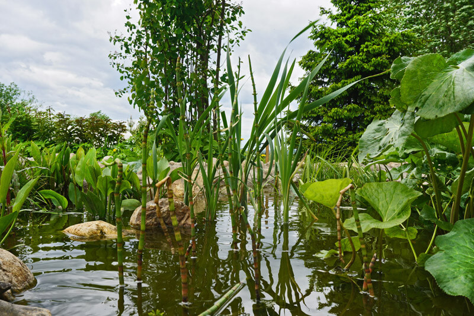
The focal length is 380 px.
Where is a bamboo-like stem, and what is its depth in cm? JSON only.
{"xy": [188, 155], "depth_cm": 105.9}
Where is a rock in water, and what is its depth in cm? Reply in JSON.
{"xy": [93, 230], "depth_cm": 146.7}
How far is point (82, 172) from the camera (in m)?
1.923
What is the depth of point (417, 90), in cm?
91.4
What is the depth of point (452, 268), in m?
0.863
